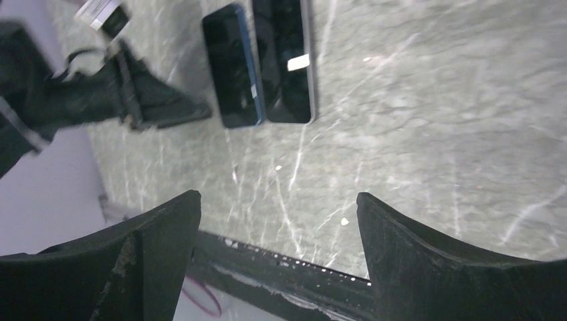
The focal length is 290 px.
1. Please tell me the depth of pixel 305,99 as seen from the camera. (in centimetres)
Roughly 31.6cm from the viewpoint.
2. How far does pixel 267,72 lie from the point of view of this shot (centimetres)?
33.4cm.
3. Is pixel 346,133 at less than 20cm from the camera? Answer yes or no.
No
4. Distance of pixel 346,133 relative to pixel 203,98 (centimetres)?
roughly 22.6cm
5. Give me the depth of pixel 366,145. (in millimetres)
Maybe 299mm.
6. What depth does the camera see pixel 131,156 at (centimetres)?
It's 60.8cm away.
